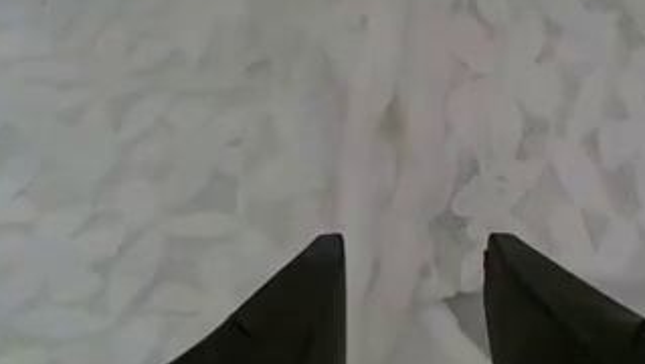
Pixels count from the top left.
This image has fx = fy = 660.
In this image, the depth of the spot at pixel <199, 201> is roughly 20.2 cm.
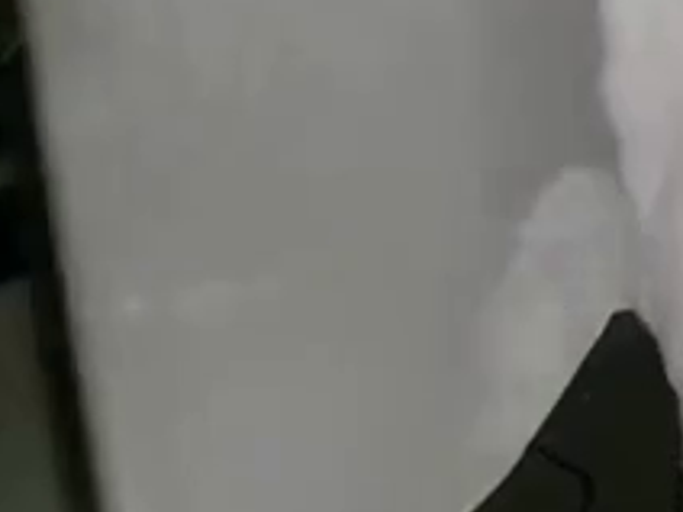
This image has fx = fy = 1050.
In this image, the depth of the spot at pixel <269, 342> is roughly 45.0 cm.
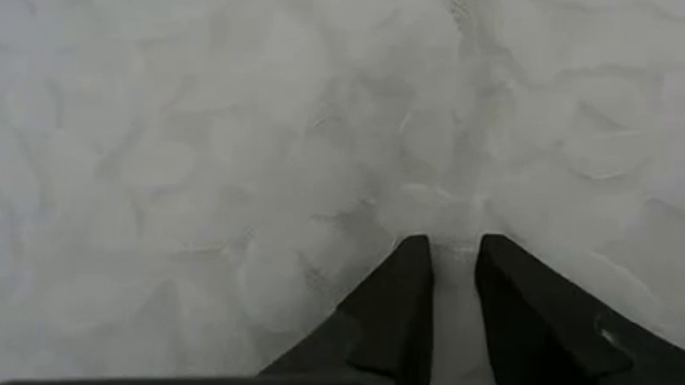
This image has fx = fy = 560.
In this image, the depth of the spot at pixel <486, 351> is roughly 10.4 cm.
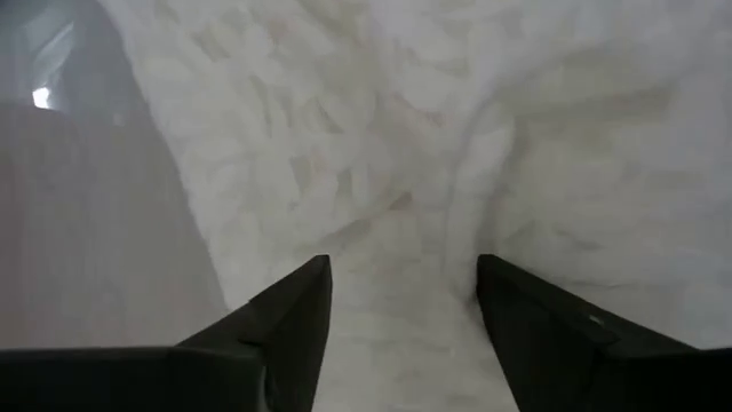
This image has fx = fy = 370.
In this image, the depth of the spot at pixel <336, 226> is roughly 12.7 cm.
